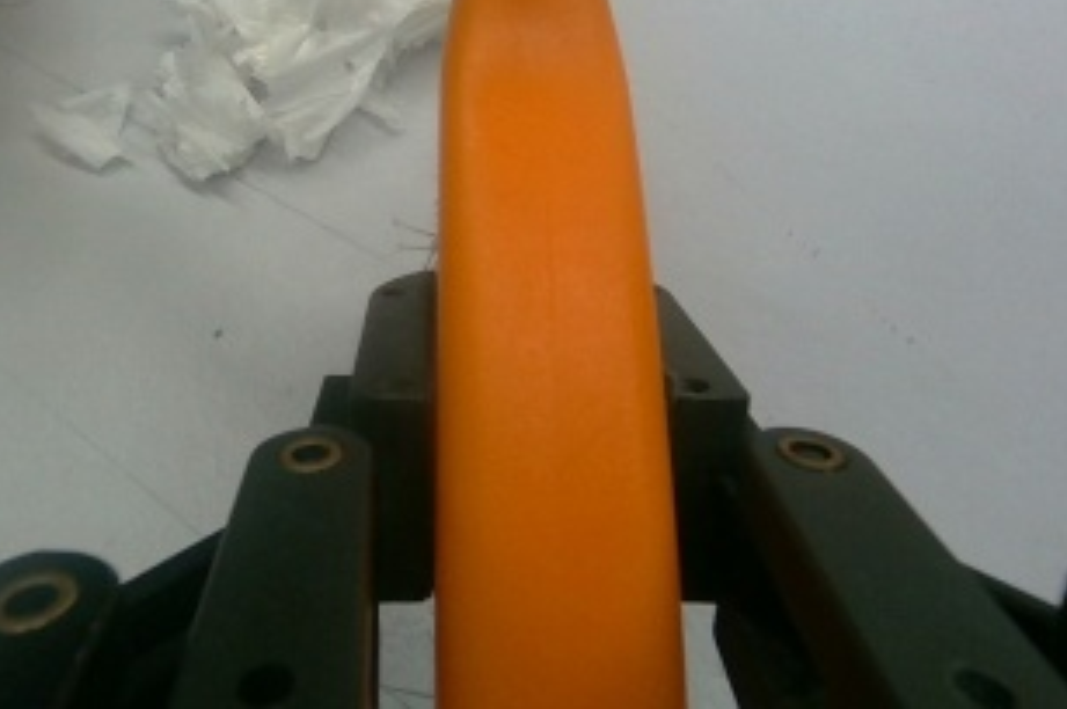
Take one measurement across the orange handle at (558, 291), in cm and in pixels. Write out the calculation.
Physical span ≈ 2.3 cm
Opposite edges: (437, 295), (653, 289)
Apparent span = √((653 - 437)² + (295 - 289)²) = 216 px
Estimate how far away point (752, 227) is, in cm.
22.8
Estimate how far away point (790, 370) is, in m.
0.202
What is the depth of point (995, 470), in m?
0.183
